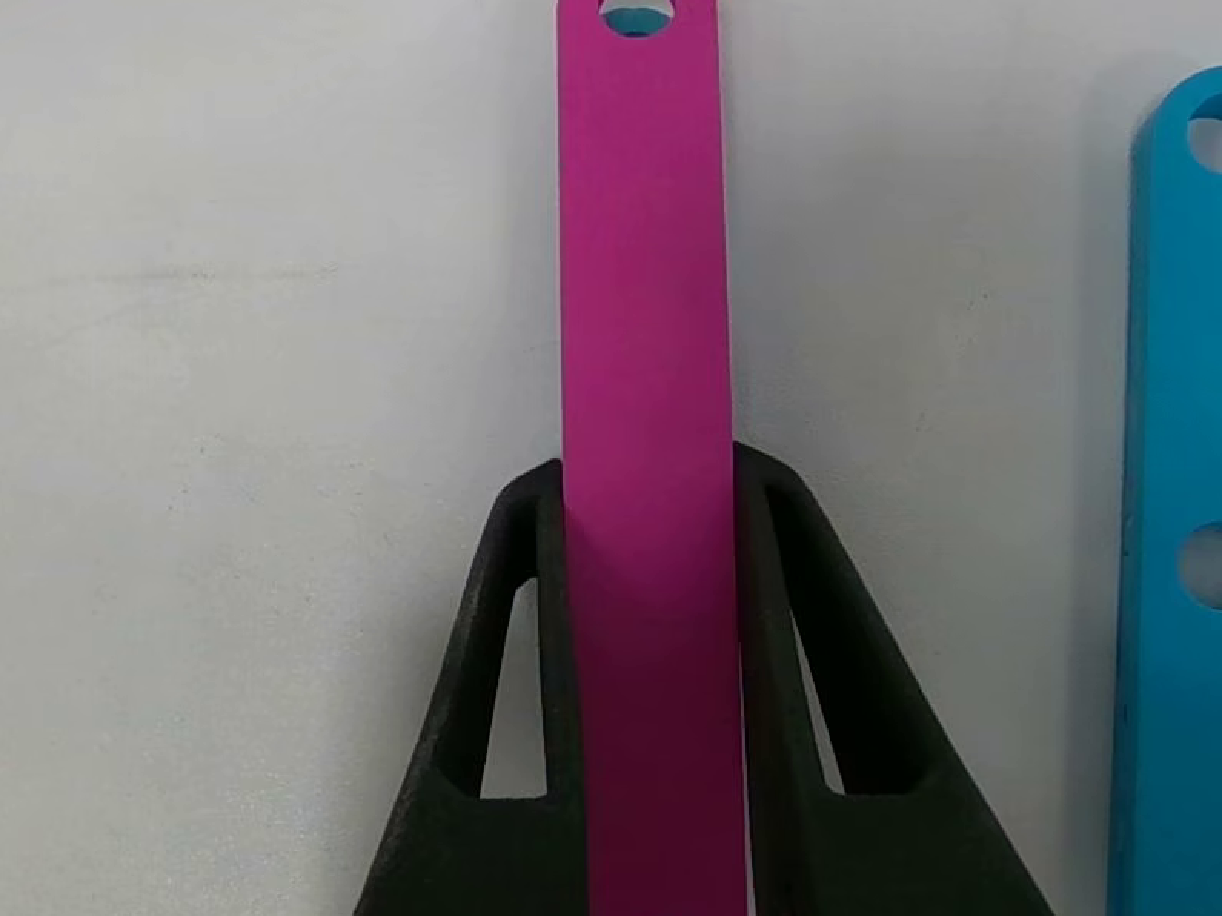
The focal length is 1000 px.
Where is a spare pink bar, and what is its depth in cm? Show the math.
Location: (646, 352)
Edges: (561, 474), (733, 464)
Size in pixels = sqrt((733 - 561)^2 + (474 - 464)^2) = 172 px
True size: about 2.0 cm
Depth = focal length * true size / size in pixels = 1000 * 2.0 / 172 = 11.6 cm
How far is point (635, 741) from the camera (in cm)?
11.5
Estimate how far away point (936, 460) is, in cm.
12.4
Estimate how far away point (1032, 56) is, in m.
0.128
